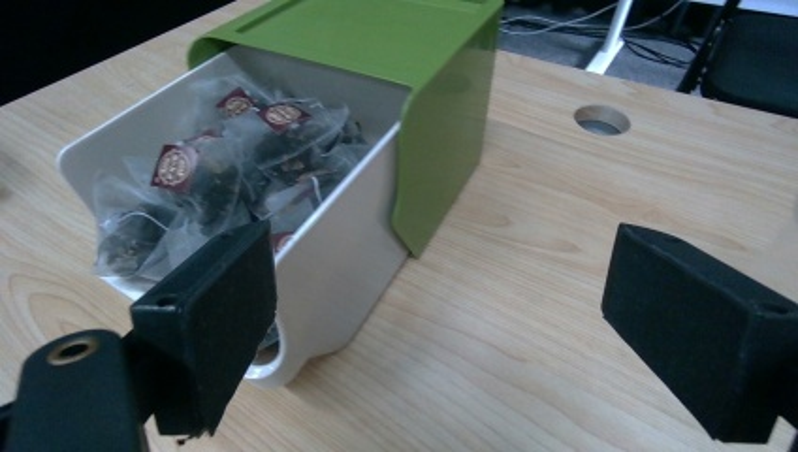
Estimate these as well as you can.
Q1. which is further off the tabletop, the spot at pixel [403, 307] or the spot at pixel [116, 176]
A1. The spot at pixel [116, 176]

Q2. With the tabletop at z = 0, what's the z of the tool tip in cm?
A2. About 13.8 cm

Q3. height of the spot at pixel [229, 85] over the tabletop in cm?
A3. About 10.6 cm

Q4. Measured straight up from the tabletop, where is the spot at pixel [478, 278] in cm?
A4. About 0.0 cm

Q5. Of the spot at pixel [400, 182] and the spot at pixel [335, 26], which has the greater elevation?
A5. The spot at pixel [335, 26]

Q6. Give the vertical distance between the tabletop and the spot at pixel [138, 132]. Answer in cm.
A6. About 10.3 cm

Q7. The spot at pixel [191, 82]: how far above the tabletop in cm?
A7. About 11.2 cm

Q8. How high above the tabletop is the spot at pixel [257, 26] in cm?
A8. About 12.6 cm

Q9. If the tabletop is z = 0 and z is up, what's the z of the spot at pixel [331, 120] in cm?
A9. About 11.5 cm

